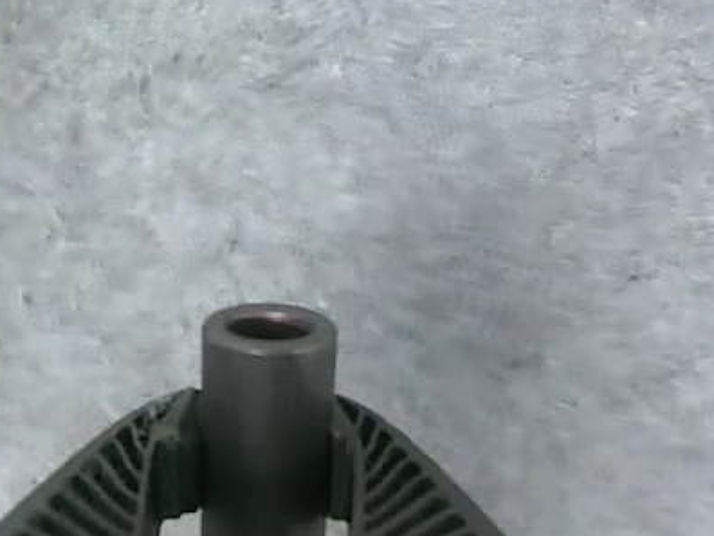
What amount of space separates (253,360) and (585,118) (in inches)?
9.47

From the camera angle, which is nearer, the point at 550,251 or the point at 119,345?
the point at 119,345

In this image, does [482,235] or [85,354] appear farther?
[482,235]

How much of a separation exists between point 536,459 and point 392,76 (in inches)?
6.00

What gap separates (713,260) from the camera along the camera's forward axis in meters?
0.306

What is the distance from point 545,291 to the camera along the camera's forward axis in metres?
0.294

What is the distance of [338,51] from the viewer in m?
0.320

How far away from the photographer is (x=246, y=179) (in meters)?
0.297

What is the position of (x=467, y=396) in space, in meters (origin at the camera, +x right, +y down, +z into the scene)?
(0.038, 0.044, 0.278)

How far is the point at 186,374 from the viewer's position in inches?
10.60

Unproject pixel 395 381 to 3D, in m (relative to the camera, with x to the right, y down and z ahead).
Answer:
(0.013, 0.039, 0.277)

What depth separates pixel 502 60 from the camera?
327mm

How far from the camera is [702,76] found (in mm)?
335

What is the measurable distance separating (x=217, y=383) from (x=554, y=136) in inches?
9.05

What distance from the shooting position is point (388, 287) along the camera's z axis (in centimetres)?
28.8

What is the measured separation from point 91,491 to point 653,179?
10.47 inches

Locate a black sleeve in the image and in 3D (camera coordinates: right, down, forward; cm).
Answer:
[265,448], at (-1.4, 2.7, 12.0)

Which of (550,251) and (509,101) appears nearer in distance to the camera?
(550,251)
